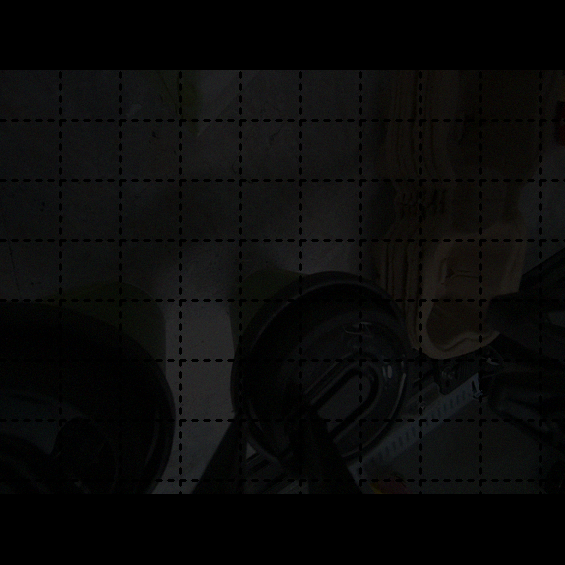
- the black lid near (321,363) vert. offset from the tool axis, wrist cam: 0.9 inches up
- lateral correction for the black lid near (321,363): Right
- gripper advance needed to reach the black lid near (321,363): 0.3 inches
